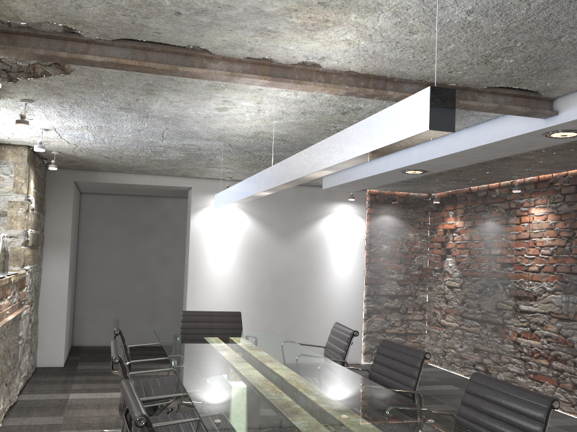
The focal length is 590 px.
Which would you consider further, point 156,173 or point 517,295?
point 156,173

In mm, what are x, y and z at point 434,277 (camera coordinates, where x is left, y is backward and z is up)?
(-1412, -5756, -603)

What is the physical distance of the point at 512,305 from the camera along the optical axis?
182 inches

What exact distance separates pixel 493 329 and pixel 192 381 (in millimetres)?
3051

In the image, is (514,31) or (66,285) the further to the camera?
(66,285)

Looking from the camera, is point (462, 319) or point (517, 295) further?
point (462, 319)

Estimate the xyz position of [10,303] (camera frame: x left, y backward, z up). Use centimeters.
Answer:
(205, -425, -65)

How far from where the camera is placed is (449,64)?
2.58 metres

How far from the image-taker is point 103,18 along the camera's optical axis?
218 centimetres

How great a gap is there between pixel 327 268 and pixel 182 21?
5247mm

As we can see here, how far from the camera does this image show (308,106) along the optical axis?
3.36 meters

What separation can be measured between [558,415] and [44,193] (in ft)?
16.9

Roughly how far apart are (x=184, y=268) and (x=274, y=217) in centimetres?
176

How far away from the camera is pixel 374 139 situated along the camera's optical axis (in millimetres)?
1797

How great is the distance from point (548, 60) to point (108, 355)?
19.8ft

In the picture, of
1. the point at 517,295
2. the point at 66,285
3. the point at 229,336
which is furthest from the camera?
the point at 66,285

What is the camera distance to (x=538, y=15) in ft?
6.72

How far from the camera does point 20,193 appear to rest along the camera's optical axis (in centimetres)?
494

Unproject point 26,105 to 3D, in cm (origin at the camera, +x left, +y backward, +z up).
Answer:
(160, -356, 68)

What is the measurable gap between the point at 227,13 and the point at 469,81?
4.24 ft

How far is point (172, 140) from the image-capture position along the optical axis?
4543 millimetres

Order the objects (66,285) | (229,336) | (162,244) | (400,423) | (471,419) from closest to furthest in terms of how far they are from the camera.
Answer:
(400,423) → (471,419) → (229,336) → (66,285) → (162,244)

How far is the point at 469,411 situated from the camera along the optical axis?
242cm
